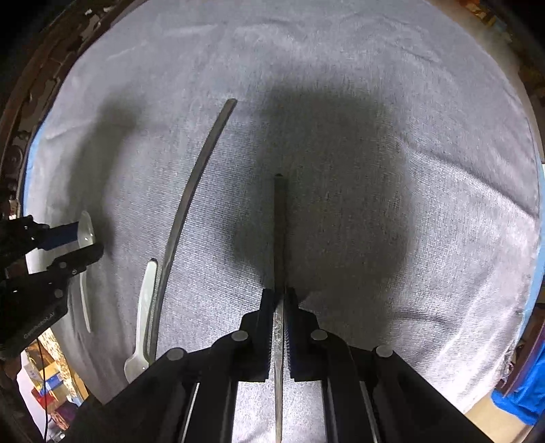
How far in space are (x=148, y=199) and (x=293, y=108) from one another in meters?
0.107

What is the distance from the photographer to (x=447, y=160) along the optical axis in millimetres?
95

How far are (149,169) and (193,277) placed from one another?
7.9cm

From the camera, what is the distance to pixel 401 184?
0.330 feet

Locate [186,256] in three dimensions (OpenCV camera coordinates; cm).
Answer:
(-5.3, 1.0, 11.7)

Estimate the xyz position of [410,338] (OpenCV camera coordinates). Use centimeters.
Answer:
(8.8, 6.4, 10.5)

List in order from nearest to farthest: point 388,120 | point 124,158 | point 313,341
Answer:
point 313,341 → point 388,120 → point 124,158

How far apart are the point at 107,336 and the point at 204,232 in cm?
15.1

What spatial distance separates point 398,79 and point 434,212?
0.096 meters

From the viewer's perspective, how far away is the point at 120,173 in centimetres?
11.9

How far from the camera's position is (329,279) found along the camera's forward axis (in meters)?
0.108

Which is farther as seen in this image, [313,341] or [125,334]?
[125,334]

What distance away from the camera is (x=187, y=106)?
11.1cm

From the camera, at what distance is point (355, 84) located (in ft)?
0.324

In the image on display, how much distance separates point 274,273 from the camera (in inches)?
4.41

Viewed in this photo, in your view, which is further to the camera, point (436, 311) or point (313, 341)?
point (436, 311)

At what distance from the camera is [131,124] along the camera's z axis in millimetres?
116

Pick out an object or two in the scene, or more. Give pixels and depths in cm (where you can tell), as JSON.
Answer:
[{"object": "grey cloth", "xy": [408, 136], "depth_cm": 9.7}, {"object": "white plastic utensil", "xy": [145, 300]}, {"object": "spoon", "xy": [85, 232]}, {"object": "dark chopstick", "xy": [279, 218], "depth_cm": 10.9}]
